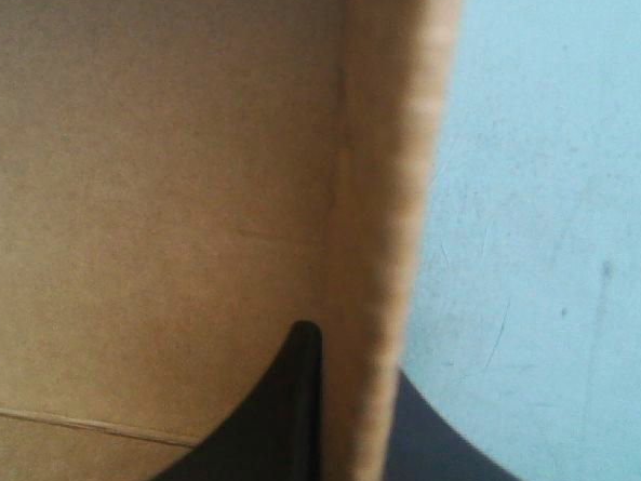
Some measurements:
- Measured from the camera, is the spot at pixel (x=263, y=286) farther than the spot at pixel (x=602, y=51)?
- no
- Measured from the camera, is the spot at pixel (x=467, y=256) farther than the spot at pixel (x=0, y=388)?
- yes
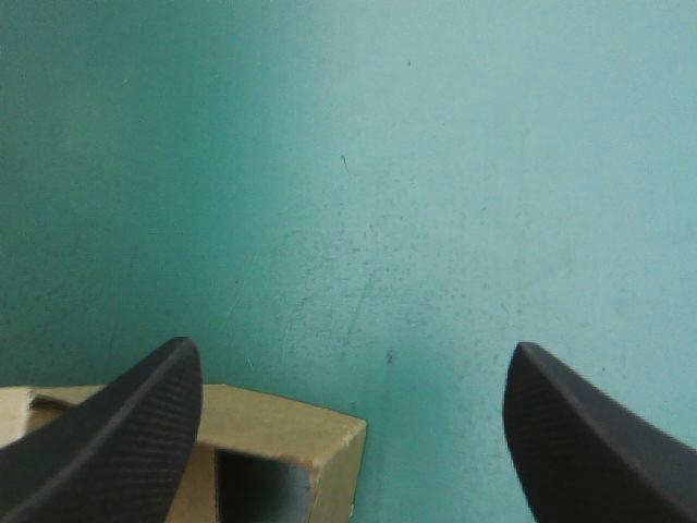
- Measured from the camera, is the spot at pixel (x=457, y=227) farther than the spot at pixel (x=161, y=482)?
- yes
